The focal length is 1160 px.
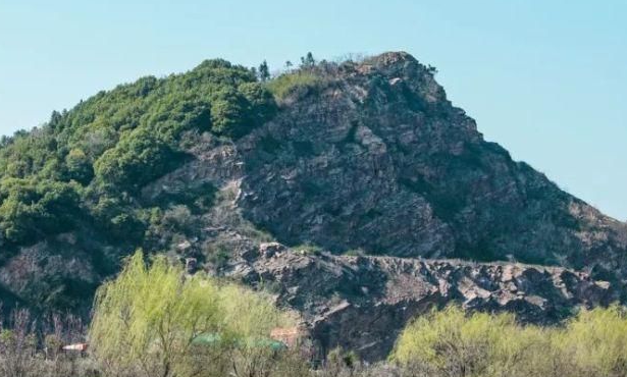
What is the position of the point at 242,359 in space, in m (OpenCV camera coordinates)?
(-3.21, 7.68, 51.93)

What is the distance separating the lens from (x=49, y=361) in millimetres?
46327

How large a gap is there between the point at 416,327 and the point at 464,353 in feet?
18.2

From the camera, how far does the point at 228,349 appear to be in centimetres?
5055

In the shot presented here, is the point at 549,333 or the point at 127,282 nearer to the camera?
the point at 127,282

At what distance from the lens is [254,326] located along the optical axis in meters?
54.8

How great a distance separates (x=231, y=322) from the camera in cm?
5341

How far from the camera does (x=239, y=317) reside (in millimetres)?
54789

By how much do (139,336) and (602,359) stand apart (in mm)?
32275

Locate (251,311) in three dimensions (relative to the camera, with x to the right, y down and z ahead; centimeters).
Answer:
(-299, 591, 5559)

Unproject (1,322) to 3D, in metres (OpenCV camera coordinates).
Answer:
(-21.39, 9.20, 78.84)

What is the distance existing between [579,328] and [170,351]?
31832 mm

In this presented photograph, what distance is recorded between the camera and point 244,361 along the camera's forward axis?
51837 millimetres

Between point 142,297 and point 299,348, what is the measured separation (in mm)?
12173

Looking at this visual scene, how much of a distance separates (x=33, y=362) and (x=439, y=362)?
2749cm

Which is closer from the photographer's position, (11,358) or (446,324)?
(11,358)

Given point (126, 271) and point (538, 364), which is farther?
point (538, 364)

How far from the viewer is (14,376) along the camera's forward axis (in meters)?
42.2

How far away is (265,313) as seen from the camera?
56443 mm

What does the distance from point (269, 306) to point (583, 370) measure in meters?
21.1

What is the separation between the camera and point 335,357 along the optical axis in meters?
71.3
